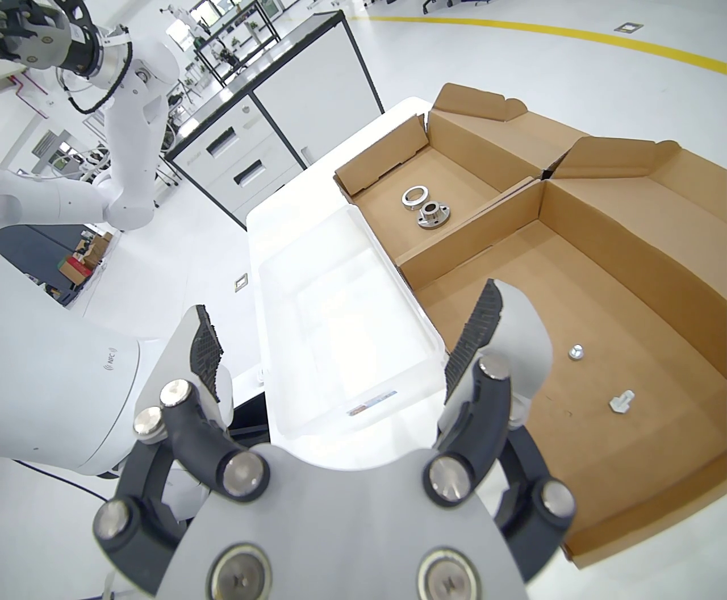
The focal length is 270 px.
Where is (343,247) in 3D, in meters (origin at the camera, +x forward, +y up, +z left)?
(0.502, 0.077, 0.013)

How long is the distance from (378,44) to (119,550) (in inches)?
169.15

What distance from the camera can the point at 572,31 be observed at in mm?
1633

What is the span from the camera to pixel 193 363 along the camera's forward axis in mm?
93

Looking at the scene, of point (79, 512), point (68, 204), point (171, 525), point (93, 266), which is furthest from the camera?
point (93, 266)

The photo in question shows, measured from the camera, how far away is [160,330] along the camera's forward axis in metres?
2.17

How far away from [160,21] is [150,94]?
5644 mm

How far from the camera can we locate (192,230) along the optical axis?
9.718 ft

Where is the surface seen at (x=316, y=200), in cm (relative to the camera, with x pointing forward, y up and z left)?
(68.3, 22.1, 8.6)

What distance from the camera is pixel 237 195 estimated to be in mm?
1085

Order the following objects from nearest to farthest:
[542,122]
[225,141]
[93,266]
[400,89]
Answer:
[542,122], [225,141], [400,89], [93,266]

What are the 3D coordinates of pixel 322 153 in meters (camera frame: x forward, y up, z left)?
(1.069, 0.534, 0.111)

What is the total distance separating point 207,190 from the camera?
1.04 meters

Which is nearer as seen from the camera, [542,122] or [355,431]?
[355,431]

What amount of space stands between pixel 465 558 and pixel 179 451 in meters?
0.07

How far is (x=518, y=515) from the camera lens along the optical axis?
6.1 cm

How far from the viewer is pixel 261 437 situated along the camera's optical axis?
2.730 ft

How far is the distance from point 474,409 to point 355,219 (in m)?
0.41

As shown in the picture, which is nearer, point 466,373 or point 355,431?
point 466,373

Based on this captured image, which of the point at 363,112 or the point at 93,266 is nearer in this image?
the point at 363,112

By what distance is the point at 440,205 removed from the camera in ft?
1.51

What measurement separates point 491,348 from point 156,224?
15.251ft

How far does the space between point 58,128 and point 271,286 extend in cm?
566.6
